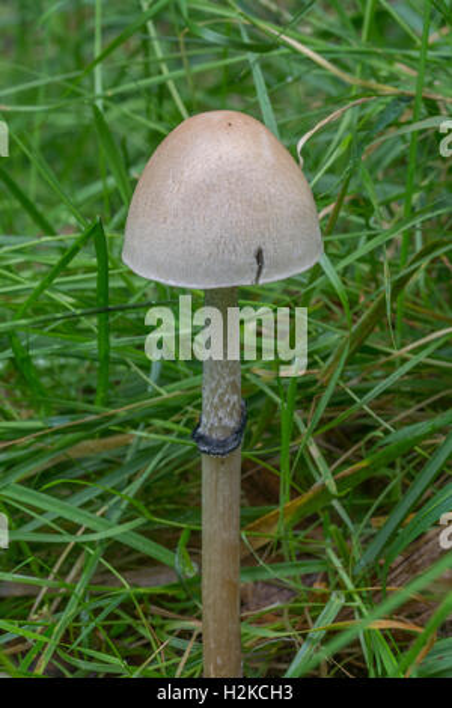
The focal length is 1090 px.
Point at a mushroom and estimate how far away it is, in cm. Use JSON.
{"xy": [217, 250], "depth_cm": 17.3}
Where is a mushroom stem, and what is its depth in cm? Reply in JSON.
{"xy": [222, 508], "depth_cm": 20.2}
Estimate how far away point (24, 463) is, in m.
0.24
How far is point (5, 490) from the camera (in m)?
0.22
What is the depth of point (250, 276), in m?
0.17
